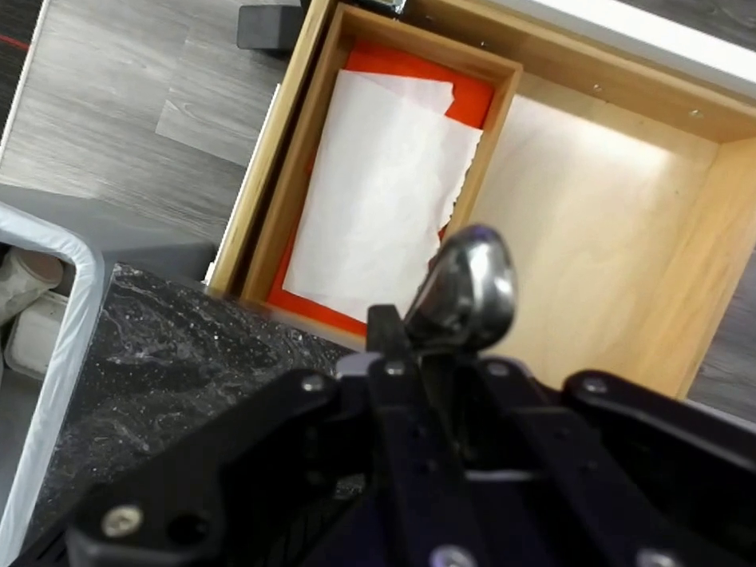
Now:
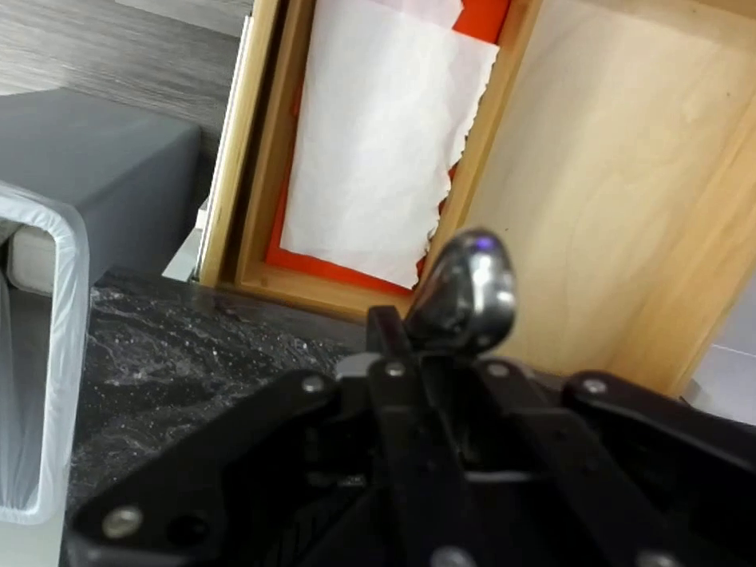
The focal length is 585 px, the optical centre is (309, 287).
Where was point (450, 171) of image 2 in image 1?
[440, 231]
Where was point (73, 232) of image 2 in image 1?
[95, 261]
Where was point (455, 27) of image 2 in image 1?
[447, 114]
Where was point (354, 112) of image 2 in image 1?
[359, 173]
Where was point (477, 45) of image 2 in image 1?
[465, 129]
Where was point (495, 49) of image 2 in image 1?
[479, 132]
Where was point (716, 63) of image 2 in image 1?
[664, 165]
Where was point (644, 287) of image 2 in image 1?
[618, 362]
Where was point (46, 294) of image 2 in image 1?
[39, 374]
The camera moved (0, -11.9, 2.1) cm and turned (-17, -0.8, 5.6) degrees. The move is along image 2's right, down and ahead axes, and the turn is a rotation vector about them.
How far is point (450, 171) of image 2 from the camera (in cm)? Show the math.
Match in image 1: (440, 231)
Lens distortion: small
Corrected for the turn = (440, 231) rotated by (17, 0.8, -5.6) degrees = (444, 30)
Disparity in y = 30 − 171 = -141 px
Pixels from centre = 30 − 287 = -257 px
Depth = (focal length × move down − pixels from centre × move ahead) ÷ disparity = (585 × (-11.9) − (-257) × 2.1) ÷ (-141) = (-6961.5 − (-539.7)) ÷ (-141) = -6421.8 ÷ (-141) = 45.5 cm
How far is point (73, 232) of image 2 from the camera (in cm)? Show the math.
Match in image 1: (95, 261)
Lens distortion: small
Corrected for the turn = (95, 261) rotated by (17, 0.8, -5.6) degrees = (83, 103)
Disparity in y = 103 − 232 = -129 px
Pixels from centre = 103 − 287 = -184 px
Depth = (focal length × move down − pixels from centre × move ahead) ÷ disparity = (585 × (-11.9) − (-184) × 2.1) ÷ (-129) = (-6961.5 − (-386.4)) ÷ (-129) = -6575.1 ÷ (-129) = 51.0 cm
